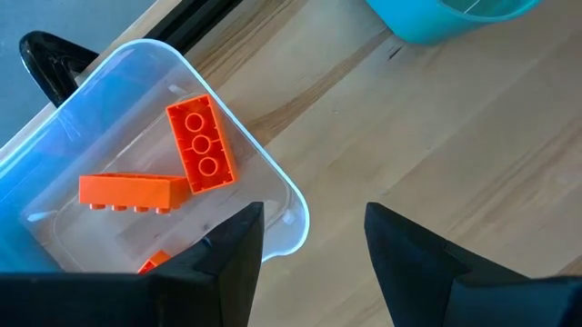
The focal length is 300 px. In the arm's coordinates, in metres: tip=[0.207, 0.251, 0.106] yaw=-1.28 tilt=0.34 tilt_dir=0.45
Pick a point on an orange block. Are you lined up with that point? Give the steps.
Orange block: pixel (115, 190)
Going straight down, the gripper lands at: (315, 188)
Gap right in the image ≈ -0.135 m
Gap up in the image ≈ 0.002 m
Image right, in the arm's axes = (cos(yaw), sin(yaw)) = (cos(-1.28), sin(-1.28)) = (0.287, -0.958)
Image up, in the arm's axes = (-sin(yaw), cos(yaw)) = (0.958, 0.287)
Move = gap right × image right + gap up × image up = -0.135 × (0.287, -0.958) + 0.002 × (0.958, 0.287) = (-0.037, 0.130) m
Goal = tip + move = (0.207, 0.251) + (-0.037, 0.130) = (0.170, 0.381) m
Length of the move = √((-0.037)² + 0.130²) = 0.135 m
Lined up (within 0.02 m)? 0.135 ≥ 0.02, so no
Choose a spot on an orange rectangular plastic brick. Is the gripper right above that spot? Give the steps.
Orange rectangular plastic brick: pixel (205, 151)
Going straight down, the gripper lands at: (315, 188)
Gap right in the image ≈ -0.077 m
Gap up in the image ≈ 0.028 m
Image right, in the arm's axes = (cos(yaw), sin(yaw)) = (cos(-1.28), sin(-1.28)) = (0.287, -0.958)
Image up, in the arm's axes = (-sin(yaw), cos(yaw)) = (0.958, 0.287)
Move = gap right × image right + gap up × image up = -0.077 × (0.287, -0.958) + 0.028 × (0.958, 0.287) = (0.005, 0.082) m
Goal = tip + move = (0.207, 0.251) + (0.005, 0.082) = (0.212, 0.333) m
Length of the move = √(0.005² + 0.082²) = 0.082 m
Lined up (within 0.02 m)? 0.082 ≥ 0.02, so no
